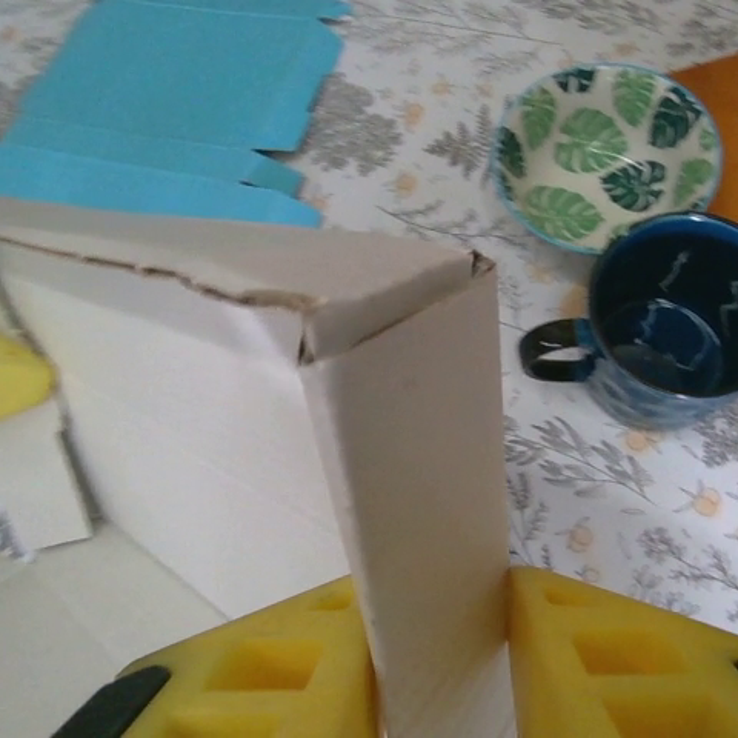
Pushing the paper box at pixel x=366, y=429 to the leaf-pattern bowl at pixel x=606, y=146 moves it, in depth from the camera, farther
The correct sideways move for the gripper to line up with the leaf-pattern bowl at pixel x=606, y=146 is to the right.
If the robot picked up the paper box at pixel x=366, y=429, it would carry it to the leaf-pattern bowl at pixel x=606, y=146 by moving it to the right in the frame.
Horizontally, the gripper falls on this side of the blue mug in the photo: left
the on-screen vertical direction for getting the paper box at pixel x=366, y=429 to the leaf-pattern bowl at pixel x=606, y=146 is up
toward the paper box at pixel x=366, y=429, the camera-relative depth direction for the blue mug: closer
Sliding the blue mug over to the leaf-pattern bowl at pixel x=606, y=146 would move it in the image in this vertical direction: up.
